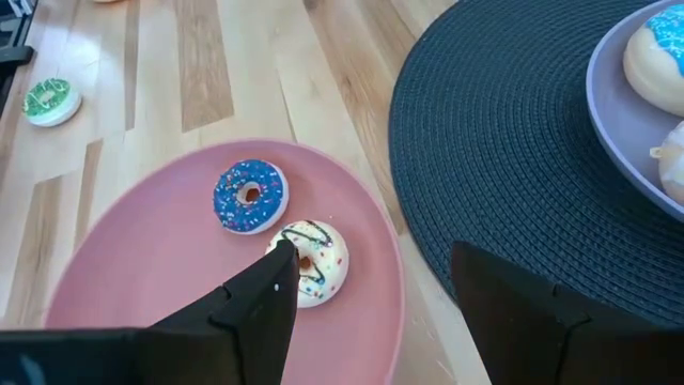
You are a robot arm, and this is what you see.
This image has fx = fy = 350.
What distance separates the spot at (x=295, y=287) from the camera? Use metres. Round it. It's about 0.10 metres away.
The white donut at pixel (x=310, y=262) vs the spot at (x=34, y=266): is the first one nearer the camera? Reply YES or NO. YES
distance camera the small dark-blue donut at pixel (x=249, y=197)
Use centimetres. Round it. Somewhere near 21 centimetres.
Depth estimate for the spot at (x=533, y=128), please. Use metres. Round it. It's roughly 0.23 metres from the lens.
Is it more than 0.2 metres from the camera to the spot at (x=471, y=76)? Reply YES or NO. YES
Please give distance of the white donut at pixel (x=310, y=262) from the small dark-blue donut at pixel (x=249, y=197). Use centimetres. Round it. approx 6 centimetres
